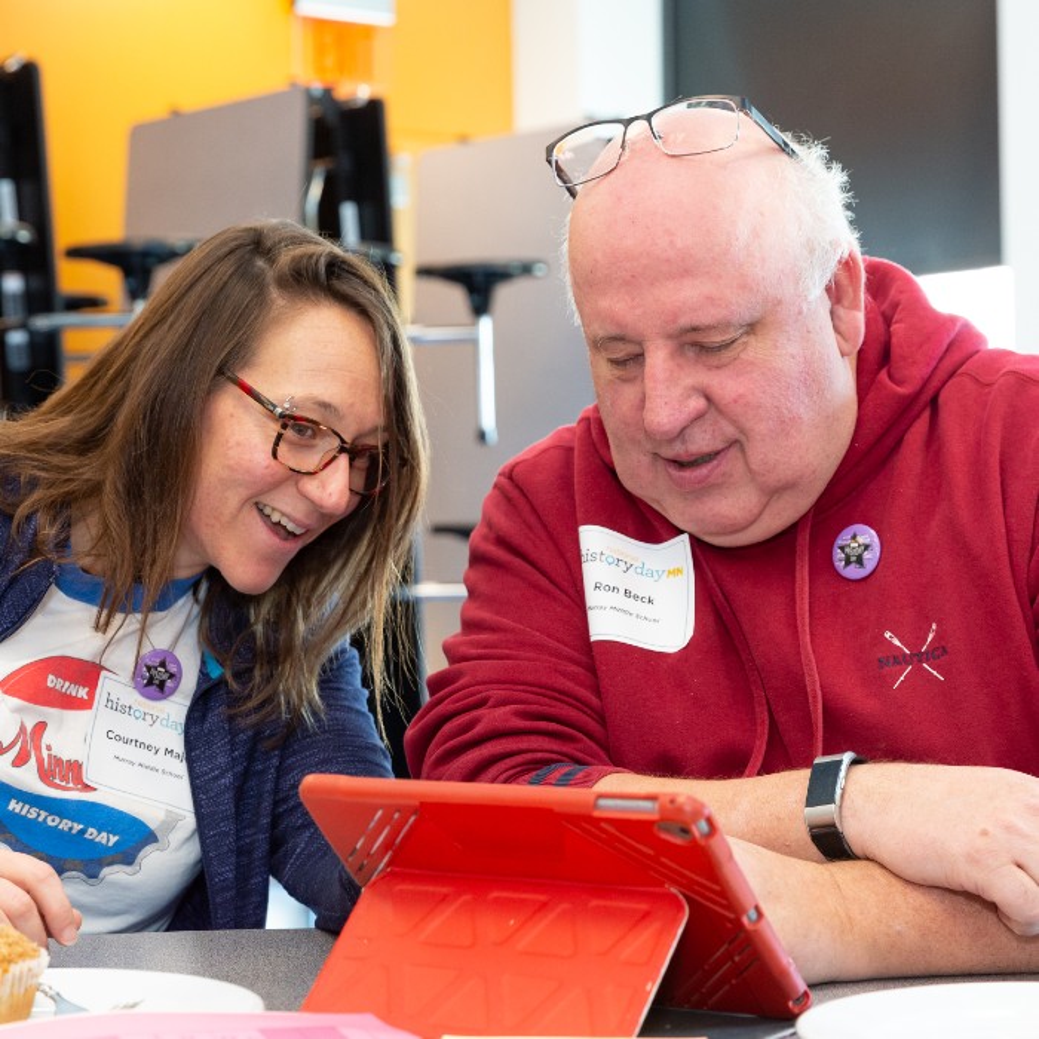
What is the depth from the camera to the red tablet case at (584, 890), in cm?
104.8
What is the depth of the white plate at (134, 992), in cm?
111.4
